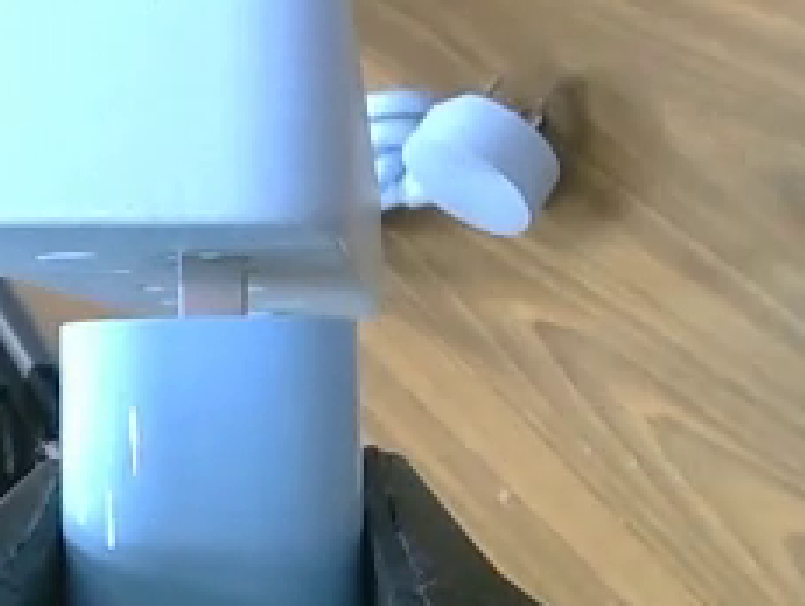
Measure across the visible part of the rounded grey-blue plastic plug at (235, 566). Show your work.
Real size ≈ 2.5 cm
Opposite edges: (69, 571), (363, 563)
Apparent size = √((363 − 69)² + (571 − 563)²) = 294 px
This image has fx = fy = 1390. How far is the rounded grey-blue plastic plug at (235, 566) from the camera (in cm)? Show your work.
Distance from the camera = focal length × real size ÷ apparent size = 1390 × 2.5 ÷ 294 = 11.8 cm
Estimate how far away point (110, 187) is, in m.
0.108
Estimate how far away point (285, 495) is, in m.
0.116
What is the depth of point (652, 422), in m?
0.326
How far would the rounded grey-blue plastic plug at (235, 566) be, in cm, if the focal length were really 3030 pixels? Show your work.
Distance from the camera = focal length × real size ÷ apparent size = 3030 × 2.5 ÷ 294 = 25.8 cm
